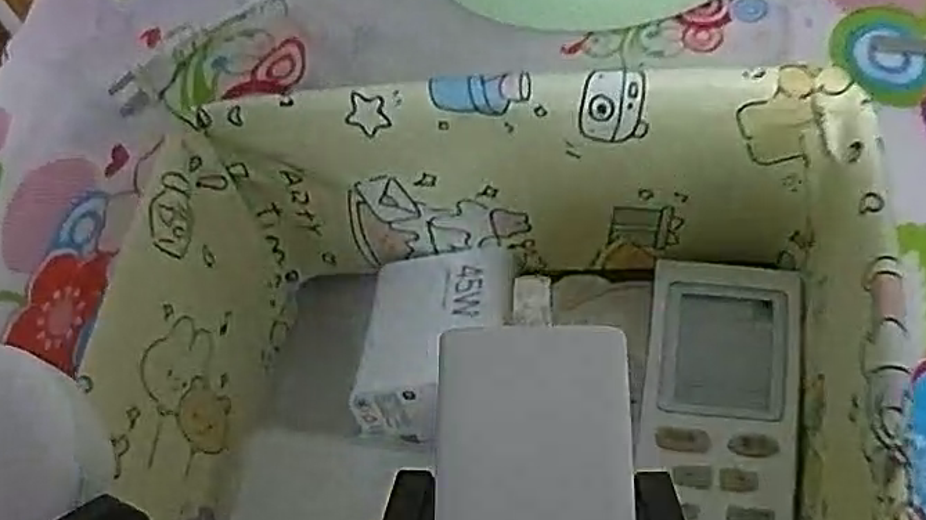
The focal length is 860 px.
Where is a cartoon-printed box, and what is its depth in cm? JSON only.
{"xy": [618, 165], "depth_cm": 22.7}
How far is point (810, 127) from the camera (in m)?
0.206
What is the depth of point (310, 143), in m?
0.233
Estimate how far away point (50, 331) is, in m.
0.328
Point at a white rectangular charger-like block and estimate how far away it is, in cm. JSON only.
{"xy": [533, 408], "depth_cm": 10.9}
